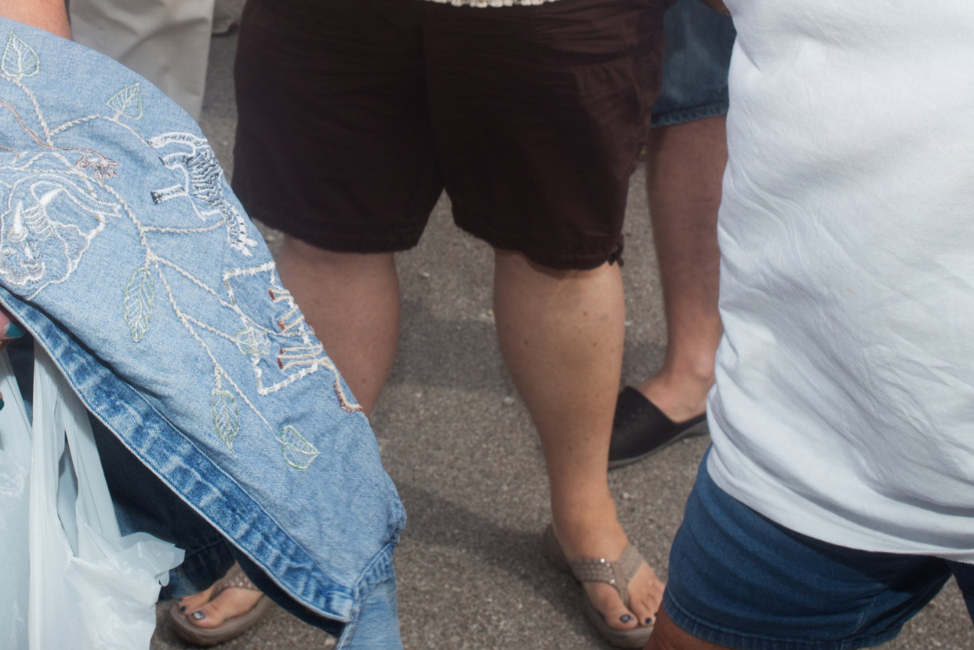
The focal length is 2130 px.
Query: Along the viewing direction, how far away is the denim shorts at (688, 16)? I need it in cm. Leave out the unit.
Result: 247.0
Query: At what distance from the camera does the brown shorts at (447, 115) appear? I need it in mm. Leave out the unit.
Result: 2177
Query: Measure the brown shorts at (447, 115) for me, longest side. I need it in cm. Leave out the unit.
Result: 42.3
